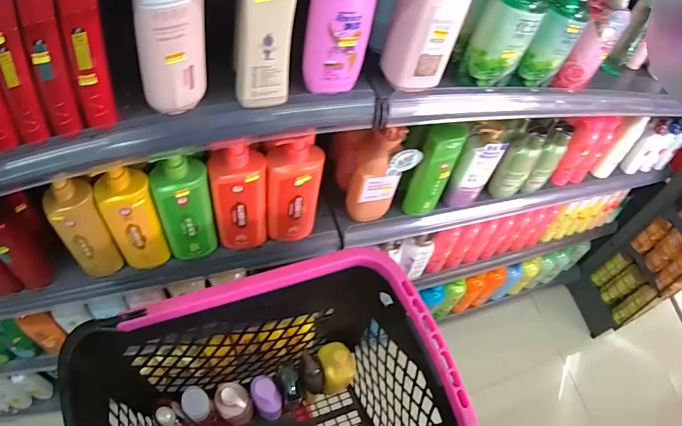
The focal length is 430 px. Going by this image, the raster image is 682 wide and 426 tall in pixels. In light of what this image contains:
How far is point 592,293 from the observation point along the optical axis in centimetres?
162.6

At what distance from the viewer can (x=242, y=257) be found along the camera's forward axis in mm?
830

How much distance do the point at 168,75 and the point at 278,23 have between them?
13.1cm

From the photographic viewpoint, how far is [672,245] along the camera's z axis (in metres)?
1.194

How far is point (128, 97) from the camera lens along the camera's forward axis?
49.2 cm

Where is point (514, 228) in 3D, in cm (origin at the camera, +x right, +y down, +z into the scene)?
(48.9, 4.0, 114.1)

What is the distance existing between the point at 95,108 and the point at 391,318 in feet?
1.824

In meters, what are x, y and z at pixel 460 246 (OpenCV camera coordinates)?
(0.318, 0.089, 1.117)

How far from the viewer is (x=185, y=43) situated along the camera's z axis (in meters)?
0.407

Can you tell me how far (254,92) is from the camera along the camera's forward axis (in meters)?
0.481

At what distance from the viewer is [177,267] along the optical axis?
31.16 inches

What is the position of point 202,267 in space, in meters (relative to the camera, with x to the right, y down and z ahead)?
(-0.278, 0.106, 0.823)

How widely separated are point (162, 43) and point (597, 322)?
1.922m

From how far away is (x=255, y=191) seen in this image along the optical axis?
65.7 cm

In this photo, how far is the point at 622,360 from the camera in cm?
147.1
